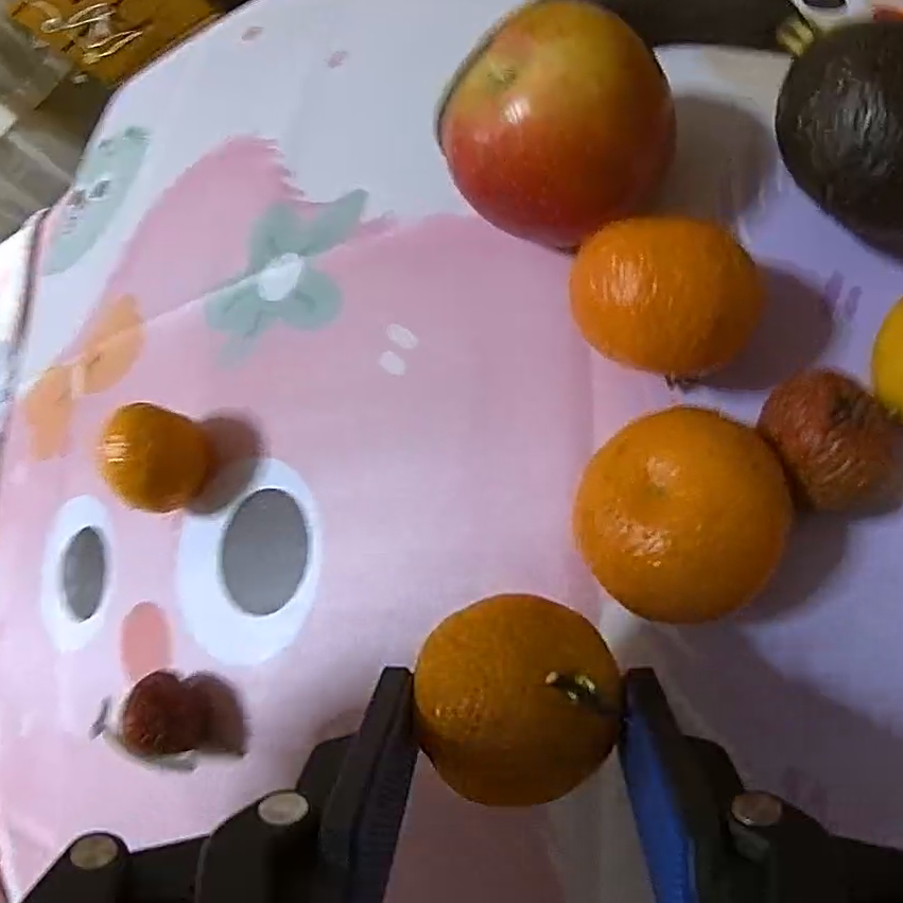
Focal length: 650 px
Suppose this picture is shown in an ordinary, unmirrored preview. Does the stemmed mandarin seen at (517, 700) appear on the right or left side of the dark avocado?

left

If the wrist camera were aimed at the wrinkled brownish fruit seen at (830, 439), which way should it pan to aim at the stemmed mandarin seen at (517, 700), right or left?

left

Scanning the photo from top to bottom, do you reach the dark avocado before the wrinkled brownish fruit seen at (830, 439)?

yes

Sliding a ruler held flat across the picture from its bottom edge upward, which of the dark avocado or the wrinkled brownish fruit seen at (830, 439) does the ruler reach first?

the wrinkled brownish fruit

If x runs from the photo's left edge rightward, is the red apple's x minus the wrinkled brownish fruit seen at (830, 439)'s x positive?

no

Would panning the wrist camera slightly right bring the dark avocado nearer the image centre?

yes

